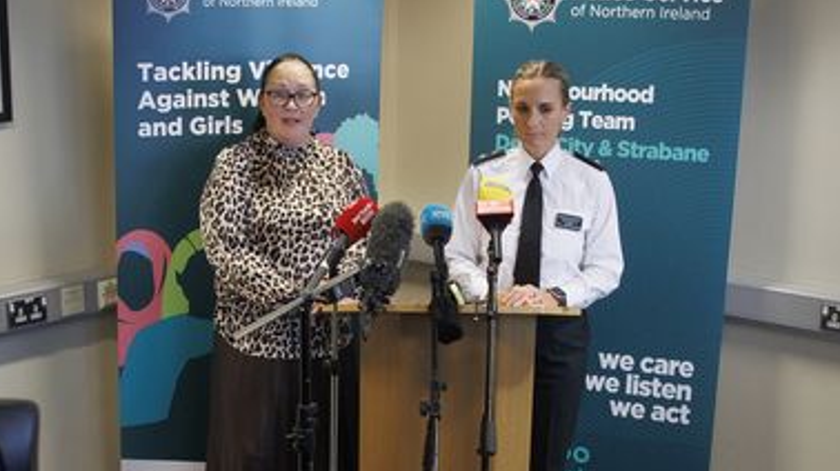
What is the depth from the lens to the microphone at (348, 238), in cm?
345.9
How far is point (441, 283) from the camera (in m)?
3.335
